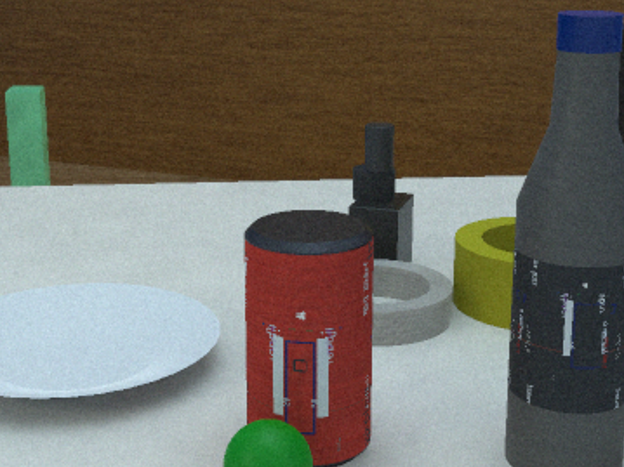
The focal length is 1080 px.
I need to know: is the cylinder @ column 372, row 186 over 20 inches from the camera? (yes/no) Yes.
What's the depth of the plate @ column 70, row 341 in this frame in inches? 28.0
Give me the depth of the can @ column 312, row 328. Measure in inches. 21.1
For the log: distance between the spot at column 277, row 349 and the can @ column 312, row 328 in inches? 0.9
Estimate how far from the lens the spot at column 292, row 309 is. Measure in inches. 21.0
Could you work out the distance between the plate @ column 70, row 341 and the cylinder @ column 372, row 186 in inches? 10.2
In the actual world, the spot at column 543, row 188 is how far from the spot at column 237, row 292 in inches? 13.5
